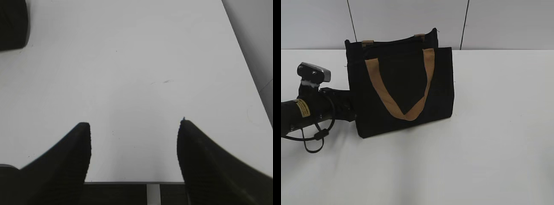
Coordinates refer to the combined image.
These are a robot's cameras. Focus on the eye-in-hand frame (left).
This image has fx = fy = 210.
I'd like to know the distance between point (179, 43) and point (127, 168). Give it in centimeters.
Looks like 23.7 centimeters.
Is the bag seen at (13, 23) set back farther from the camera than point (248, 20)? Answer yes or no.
No.
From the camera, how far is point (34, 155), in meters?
I'd estimate 0.267 meters.
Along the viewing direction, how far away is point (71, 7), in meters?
I'd estimate 0.419 meters.
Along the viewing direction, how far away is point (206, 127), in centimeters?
Somewhere near 30.1 centimeters.
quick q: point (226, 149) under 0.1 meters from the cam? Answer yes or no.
No.
